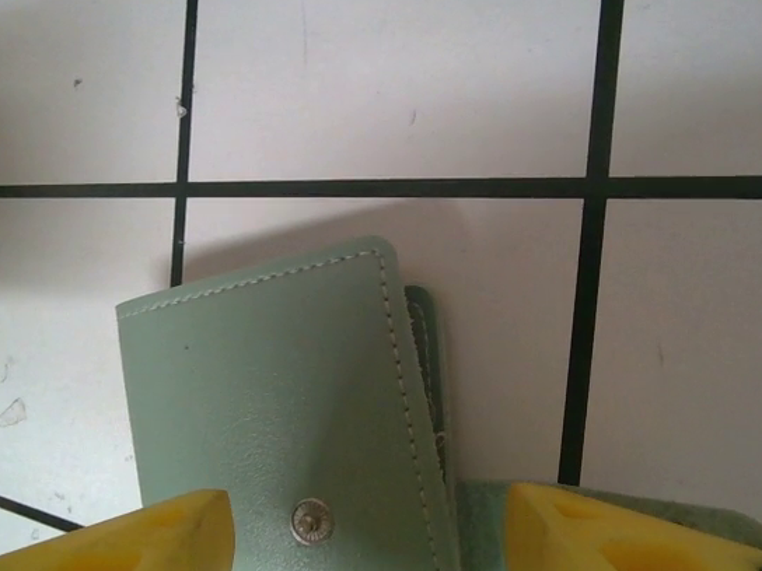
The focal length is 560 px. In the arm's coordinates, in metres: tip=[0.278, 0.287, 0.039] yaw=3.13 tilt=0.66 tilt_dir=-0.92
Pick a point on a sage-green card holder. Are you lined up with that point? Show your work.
Sage-green card holder: pixel (275, 384)
Spot straight below the gripper: (388, 500)
Gap right in the picture ≈ -0.023 m
Gap up in the picture ≈ 0.022 m
Picture right, in the arm's axes = (cos(yaw), sin(yaw)) = (cos(3.13), sin(3.13)) = (-1.000, 0.012)
Picture up, in the arm's axes = (-sin(yaw), cos(yaw)) = (-0.012, -1.000)
Move = gap right × picture right + gap up × picture up = -0.023 × (-1.000, 0.012) + 0.022 × (-0.012, -1.000) = (0.023, -0.022) m
Target = tip + move = (0.278, 0.287) + (0.023, -0.022) = (0.301, 0.265) m
Distance to move = √(0.023² + (-0.022)²) = 0.032 m
Lined up (within 0.02 m)? 0.032 ≥ 0.02, so no
